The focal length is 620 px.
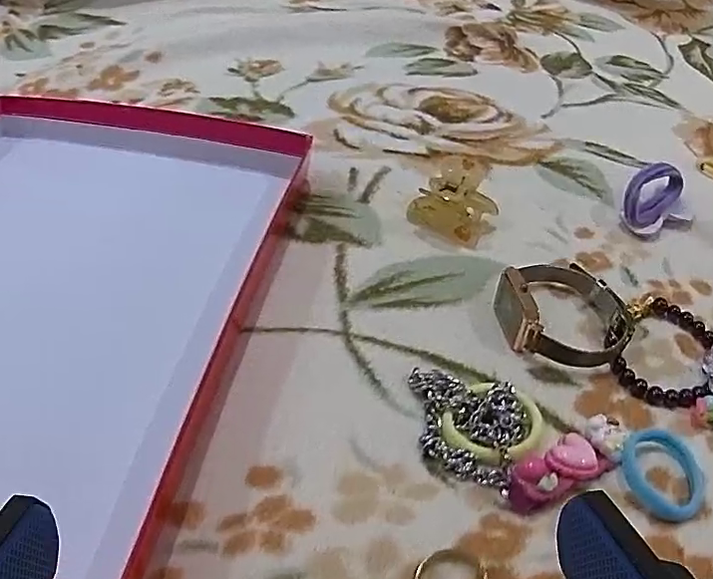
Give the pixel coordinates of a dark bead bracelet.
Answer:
[663, 354]

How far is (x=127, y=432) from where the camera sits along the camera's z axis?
0.672ft

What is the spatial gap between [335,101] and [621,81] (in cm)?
27.8

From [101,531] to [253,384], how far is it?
0.080 meters

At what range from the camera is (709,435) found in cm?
22.2

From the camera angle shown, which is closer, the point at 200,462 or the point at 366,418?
the point at 200,462

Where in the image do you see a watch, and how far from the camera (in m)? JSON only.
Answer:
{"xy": [561, 308], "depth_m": 0.276}

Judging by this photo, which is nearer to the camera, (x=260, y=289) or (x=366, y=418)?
(x=366, y=418)

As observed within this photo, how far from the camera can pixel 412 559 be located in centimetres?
17.8

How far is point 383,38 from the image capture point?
47.0 centimetres

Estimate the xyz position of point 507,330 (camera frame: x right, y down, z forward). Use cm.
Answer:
(6.5, 1.7, 26.0)

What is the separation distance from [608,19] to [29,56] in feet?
1.827

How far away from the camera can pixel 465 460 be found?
0.206m

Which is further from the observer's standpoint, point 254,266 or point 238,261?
point 238,261

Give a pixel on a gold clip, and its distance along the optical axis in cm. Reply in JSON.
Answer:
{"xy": [455, 211], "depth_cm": 32.0}

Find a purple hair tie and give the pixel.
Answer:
(653, 196)

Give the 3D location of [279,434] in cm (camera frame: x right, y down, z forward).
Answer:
(-2.7, 5.1, 21.2)

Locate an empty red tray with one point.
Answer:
(198,339)

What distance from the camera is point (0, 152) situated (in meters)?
0.329

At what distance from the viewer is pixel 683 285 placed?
0.294 meters

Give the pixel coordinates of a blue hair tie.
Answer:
(661, 475)

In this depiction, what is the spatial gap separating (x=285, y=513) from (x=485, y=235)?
0.179m

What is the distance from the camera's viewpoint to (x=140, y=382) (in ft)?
0.730
